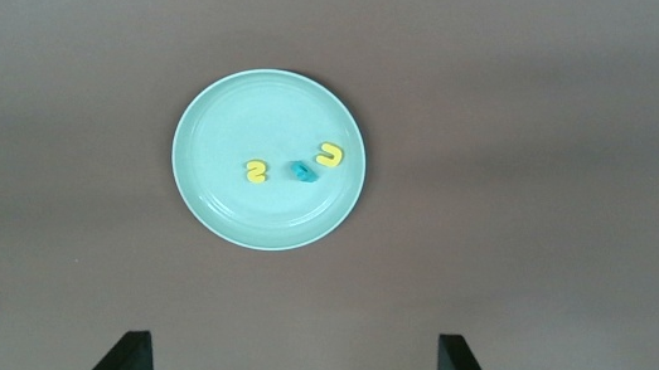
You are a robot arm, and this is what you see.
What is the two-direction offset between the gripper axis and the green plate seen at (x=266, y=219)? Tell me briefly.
Go 5.8 cm to the left and 4.1 cm down.
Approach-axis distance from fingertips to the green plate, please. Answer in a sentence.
Counting only the direction the gripper points, the green plate is ahead of the jaw tips by 37.8 cm.
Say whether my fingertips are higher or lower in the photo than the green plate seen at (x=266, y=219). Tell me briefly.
In the photo, the fingertips appear lower than the green plate seen at (x=266, y=219).
